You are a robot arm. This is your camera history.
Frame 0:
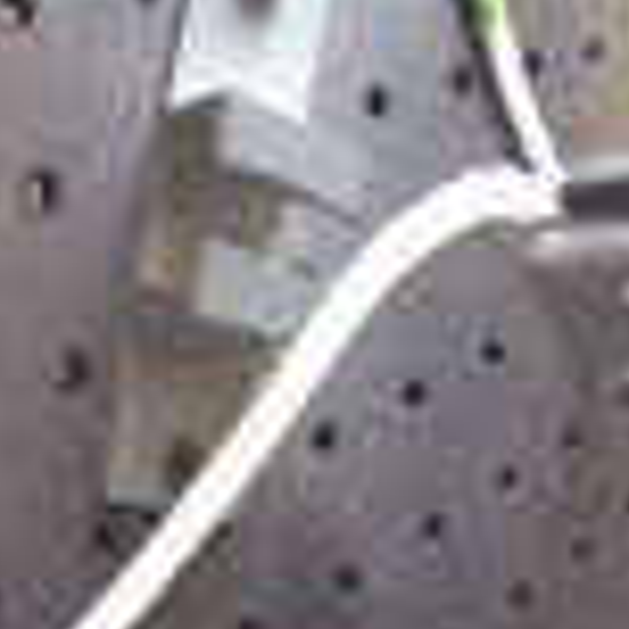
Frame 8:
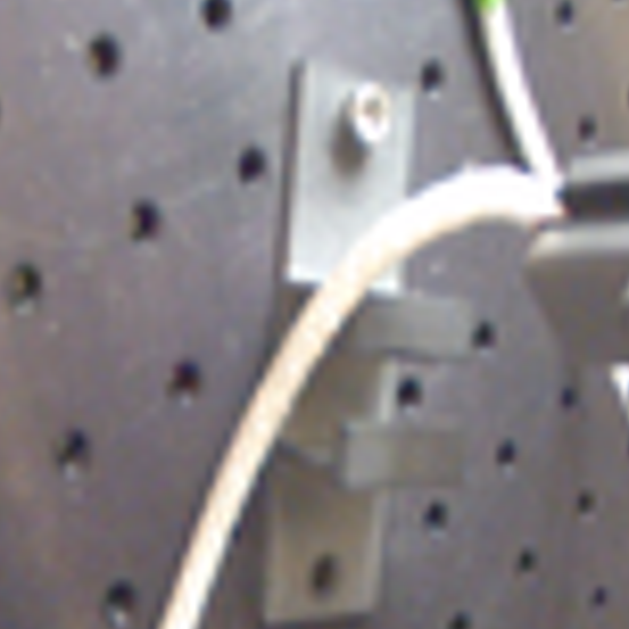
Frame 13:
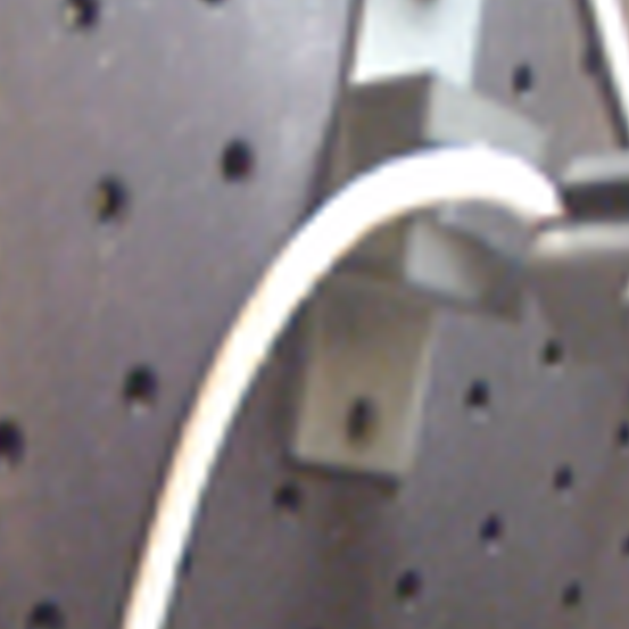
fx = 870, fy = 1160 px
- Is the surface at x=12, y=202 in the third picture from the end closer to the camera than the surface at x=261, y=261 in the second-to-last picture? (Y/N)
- Y
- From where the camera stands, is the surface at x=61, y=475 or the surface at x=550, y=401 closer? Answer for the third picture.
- The surface at x=61, y=475
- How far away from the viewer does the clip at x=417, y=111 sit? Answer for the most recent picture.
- 14.6 cm
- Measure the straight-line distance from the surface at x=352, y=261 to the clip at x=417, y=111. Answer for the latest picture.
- 2.5 cm
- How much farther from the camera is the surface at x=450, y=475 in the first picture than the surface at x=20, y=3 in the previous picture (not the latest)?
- 5.5 cm
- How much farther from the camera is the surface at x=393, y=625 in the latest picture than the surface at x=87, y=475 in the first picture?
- 2.8 cm
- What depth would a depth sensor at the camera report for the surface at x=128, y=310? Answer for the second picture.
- 16.3 cm
